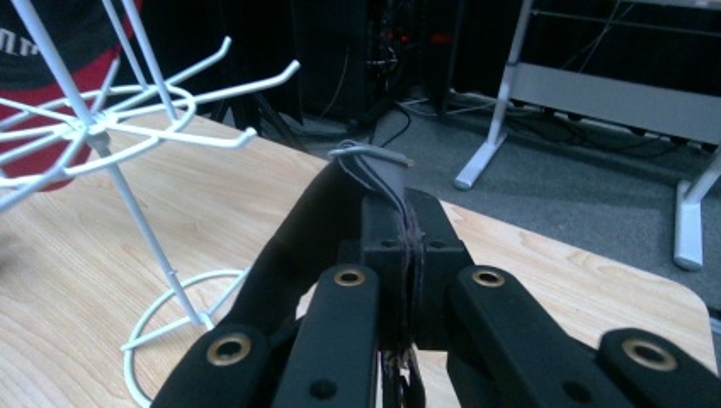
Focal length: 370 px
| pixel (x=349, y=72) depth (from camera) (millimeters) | 1569 |
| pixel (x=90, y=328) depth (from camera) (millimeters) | 321 |
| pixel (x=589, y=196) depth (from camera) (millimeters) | 1423 |
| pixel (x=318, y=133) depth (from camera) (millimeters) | 1742 |
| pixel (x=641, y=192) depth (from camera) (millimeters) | 1441 |
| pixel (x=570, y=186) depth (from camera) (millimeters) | 1474 |
